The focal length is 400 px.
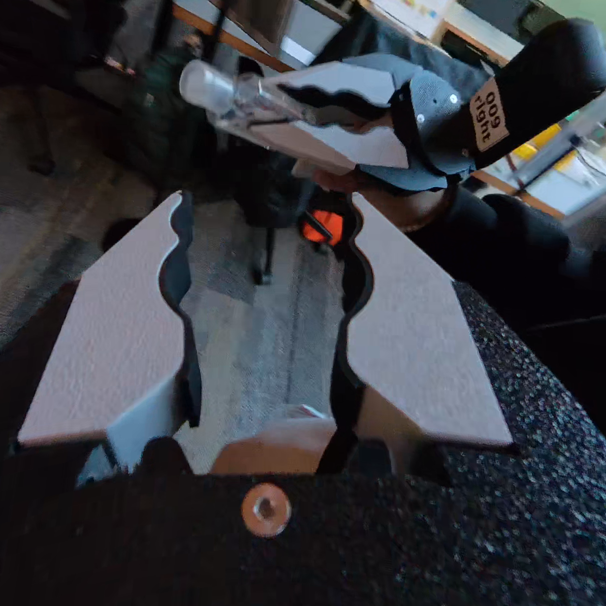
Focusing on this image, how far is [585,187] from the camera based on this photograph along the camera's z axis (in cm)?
158.2

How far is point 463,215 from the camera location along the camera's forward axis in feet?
1.018

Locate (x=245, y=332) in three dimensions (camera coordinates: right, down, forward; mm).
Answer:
(-208, 92, 1427)

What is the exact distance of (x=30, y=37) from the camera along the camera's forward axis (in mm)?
989

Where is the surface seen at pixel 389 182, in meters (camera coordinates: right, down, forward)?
(0.051, -0.073, 0.233)

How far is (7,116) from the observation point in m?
1.330

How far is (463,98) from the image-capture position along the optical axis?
93.0 centimetres

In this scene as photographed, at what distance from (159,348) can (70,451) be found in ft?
0.071

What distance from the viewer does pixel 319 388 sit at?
147.1 centimetres

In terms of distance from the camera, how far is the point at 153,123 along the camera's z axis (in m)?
1.140

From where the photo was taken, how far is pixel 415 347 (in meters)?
0.082

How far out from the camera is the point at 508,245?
1.050ft

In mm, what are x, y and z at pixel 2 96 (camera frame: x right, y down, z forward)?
(-1193, -813, 1361)
